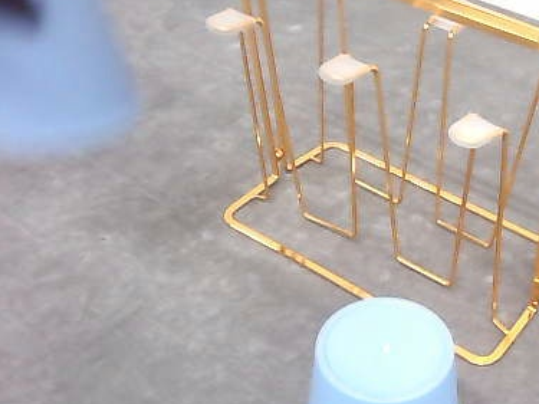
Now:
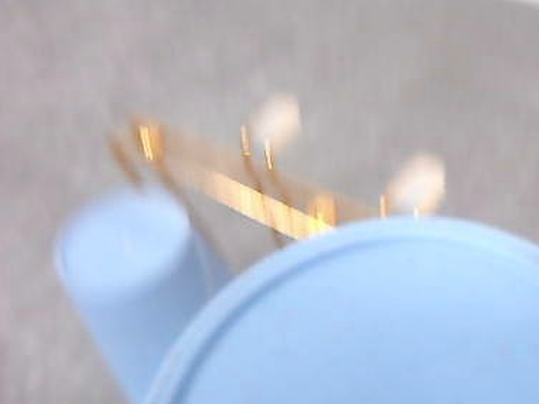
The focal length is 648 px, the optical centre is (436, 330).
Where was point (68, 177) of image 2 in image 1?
[121, 55]
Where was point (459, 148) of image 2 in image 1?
[455, 87]
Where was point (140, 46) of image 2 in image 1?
out of view
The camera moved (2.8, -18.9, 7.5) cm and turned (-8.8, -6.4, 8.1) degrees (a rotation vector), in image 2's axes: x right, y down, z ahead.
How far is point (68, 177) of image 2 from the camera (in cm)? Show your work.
In image 1: (121, 55)
Lens distortion: small
Without the rotation = (121, 55) rotated by (8.8, 6.4, -8.1) degrees = (144, -8)
Disparity in y = -8 - 177 = -185 px
Pixels from centre = -8 - 330 = -338 px
Depth = (focal length * move down - pixels from centre * move ahead) / disparity = (648 * (-18.9) - (-338) * 7.5) / (-185) = (-12247.2 - (-2535)) / (-185) = -9712.2 / (-185) = 52.5 cm
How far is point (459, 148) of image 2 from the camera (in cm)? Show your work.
In image 1: (455, 87)
Lens distortion: small
Without the rotation = (455, 87) rotated by (8.8, 6.4, -8.1) degrees = (487, -42)
Disparity in y = -42 - 148 = -190 px
Pixels from centre = -42 - 330 = -372 px
Depth = (focal length * move down - pixels from centre * move ahead) / disparity = (648 * (-18.9) - (-372) * 7.5) / (-190) = (-12247.2 - (-2790)) / (-190) = -9457.2 / (-190) = 49.8 cm
